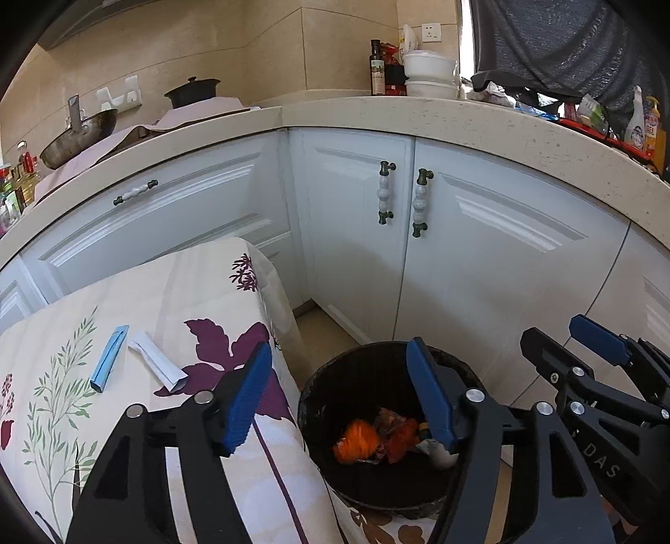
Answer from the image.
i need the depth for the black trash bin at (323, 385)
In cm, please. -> 36.3
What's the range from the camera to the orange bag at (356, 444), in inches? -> 14.0
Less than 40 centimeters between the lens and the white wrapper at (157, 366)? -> yep
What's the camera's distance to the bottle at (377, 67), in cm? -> 59.1
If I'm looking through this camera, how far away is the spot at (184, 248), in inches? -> 22.5
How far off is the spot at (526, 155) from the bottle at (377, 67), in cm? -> 66.0
